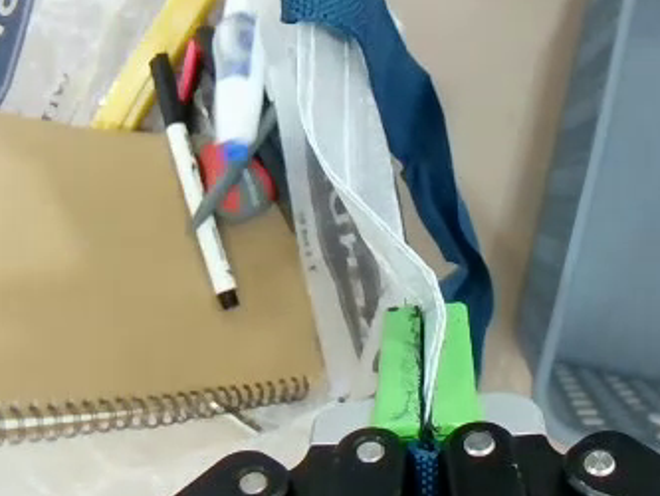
shallower of point 522,431 and point 617,491: Point 617,491.
camera range to point 510,487: 9 centimeters.
point 599,366 depth from viewpoint: 40 centimeters.
